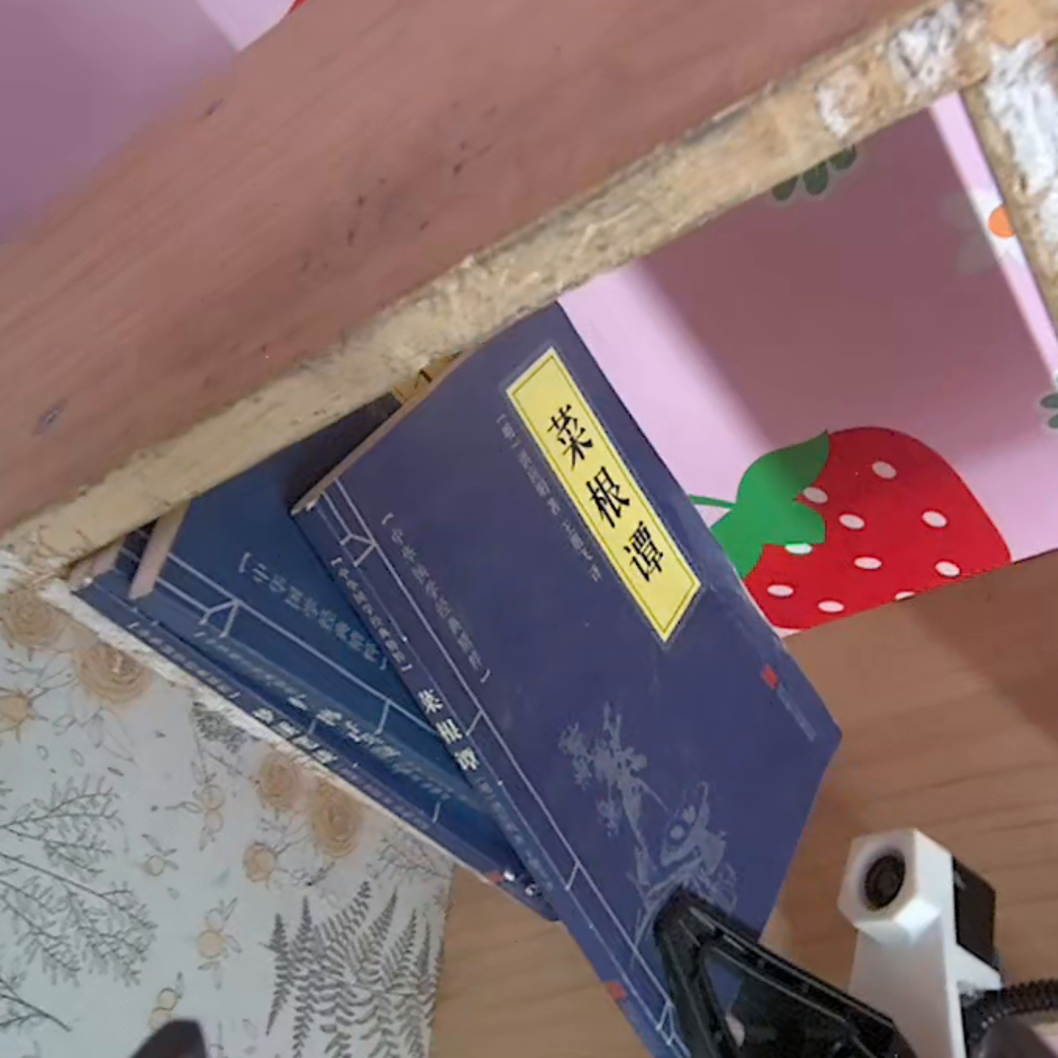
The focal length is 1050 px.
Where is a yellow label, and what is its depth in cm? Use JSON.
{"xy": [658, 577], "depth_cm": 34.7}
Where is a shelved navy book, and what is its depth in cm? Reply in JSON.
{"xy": [511, 538], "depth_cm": 29.5}
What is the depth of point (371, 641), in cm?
26.3
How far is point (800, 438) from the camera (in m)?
0.569
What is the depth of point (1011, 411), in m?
0.544
